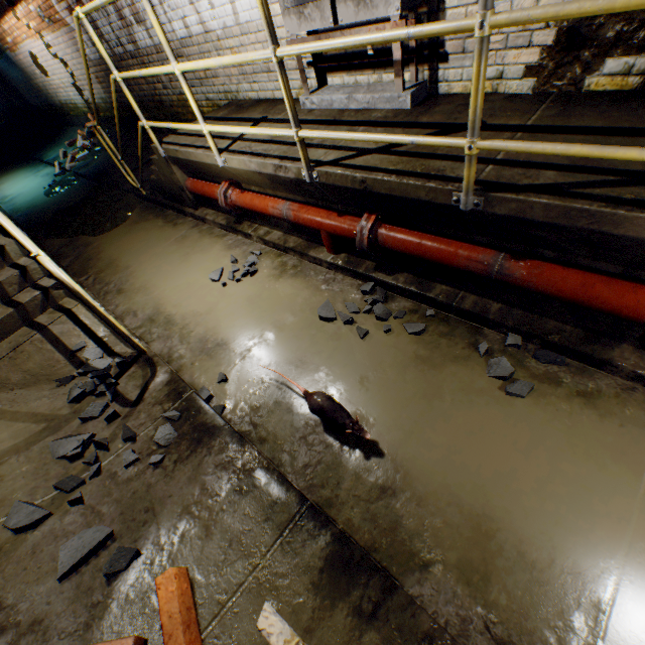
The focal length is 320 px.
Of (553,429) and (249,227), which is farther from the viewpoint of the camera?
(249,227)

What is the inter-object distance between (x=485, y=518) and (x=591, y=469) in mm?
610

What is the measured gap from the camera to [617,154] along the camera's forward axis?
50.2 inches

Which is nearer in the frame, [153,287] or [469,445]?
[469,445]

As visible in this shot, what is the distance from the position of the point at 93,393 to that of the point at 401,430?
2.43 metres

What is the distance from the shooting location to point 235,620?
58.0 inches

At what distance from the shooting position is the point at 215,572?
1618 millimetres

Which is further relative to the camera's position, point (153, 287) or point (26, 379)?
point (153, 287)

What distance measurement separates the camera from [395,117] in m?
2.75

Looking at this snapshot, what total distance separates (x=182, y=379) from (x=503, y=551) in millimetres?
2330

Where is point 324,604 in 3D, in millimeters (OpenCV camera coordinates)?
(7, 1281, 1467)

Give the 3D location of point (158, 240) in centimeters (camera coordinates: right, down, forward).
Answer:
(-230, -115, 452)

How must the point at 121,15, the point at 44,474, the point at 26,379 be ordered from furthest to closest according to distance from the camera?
the point at 121,15
the point at 26,379
the point at 44,474

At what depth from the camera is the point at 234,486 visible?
1912 mm

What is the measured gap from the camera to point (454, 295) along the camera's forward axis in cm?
246

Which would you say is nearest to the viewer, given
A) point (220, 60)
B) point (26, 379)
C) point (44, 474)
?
point (44, 474)

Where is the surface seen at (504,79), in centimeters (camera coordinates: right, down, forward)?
(140, -187, 248)

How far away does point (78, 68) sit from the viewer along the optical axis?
709cm

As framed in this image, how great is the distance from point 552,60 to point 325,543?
3.39 m

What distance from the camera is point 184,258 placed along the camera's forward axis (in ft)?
13.2

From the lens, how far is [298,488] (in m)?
1.95

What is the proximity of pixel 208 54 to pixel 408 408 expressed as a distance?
5.13 m

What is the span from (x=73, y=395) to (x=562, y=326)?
3.62 meters
